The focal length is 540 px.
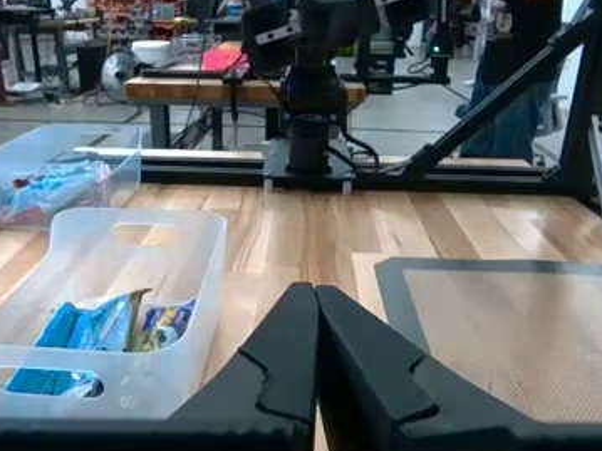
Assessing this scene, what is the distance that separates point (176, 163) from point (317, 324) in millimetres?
739

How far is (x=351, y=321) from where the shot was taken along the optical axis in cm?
8.6

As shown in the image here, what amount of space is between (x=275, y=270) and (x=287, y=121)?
0.903 feet

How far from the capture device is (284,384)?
0.215 ft

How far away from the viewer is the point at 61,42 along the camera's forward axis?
14.636 ft

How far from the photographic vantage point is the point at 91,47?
14.976ft

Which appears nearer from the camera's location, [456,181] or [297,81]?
[297,81]

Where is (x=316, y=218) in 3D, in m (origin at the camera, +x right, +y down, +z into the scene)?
(0.017, -0.008, 0.653)

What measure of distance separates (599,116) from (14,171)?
720 mm

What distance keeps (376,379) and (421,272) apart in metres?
0.475

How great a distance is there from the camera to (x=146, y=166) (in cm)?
76.5

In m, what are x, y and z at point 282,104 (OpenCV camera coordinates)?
(-0.025, -0.160, 0.716)

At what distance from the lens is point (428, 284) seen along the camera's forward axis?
509mm

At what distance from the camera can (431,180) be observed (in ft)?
2.481

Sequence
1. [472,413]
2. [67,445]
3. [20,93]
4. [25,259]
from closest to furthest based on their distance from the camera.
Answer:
[67,445] → [472,413] → [25,259] → [20,93]

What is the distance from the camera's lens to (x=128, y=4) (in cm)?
455.2

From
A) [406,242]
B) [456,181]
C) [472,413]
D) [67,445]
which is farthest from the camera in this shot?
[456,181]

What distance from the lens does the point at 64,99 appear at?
14.992 ft

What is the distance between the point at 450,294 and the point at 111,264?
11.93 inches

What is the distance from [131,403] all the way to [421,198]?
1.743 feet

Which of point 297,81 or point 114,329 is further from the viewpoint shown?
point 297,81

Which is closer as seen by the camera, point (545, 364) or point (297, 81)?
point (545, 364)

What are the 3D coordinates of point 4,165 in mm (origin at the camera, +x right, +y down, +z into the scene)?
(-332, -67, 586)
